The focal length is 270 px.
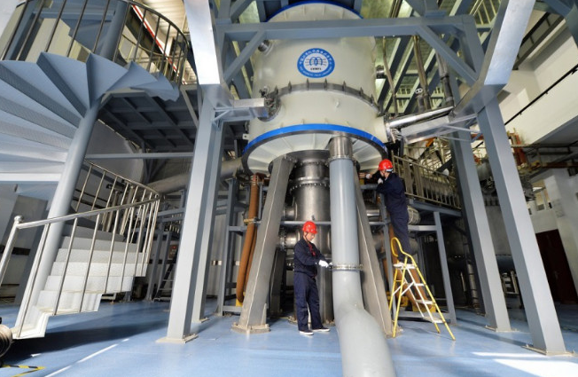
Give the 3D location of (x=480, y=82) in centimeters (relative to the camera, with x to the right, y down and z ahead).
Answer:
(213, -118, 293)

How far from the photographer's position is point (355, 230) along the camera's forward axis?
134 inches

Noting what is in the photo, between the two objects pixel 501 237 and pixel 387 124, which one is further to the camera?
pixel 501 237

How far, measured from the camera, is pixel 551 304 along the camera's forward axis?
2437mm

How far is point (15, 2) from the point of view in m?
2.76

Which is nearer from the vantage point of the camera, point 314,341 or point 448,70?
point 314,341

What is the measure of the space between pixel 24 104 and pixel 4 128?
1.52 feet

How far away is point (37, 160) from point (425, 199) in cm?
701

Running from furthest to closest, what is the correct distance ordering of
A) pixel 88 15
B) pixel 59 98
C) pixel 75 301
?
pixel 88 15, pixel 59 98, pixel 75 301

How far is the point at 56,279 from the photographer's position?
2.93 metres

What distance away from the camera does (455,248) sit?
21.3 ft

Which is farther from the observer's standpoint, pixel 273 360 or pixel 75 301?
pixel 75 301

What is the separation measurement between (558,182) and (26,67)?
40.6 ft

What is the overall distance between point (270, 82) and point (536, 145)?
8579mm

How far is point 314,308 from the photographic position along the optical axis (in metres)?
3.41

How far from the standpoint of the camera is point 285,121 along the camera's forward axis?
398cm

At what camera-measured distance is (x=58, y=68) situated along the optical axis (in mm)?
3743

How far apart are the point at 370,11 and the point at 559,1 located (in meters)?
3.31

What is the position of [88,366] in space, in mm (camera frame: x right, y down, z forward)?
(-1496, 1331, 2002)

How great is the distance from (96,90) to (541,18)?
11406 mm

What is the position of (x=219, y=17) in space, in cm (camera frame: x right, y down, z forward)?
(-102, -251, 394)

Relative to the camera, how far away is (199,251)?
9.86ft

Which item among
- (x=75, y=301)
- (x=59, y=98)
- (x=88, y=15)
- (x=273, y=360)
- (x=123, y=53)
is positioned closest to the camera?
(x=273, y=360)
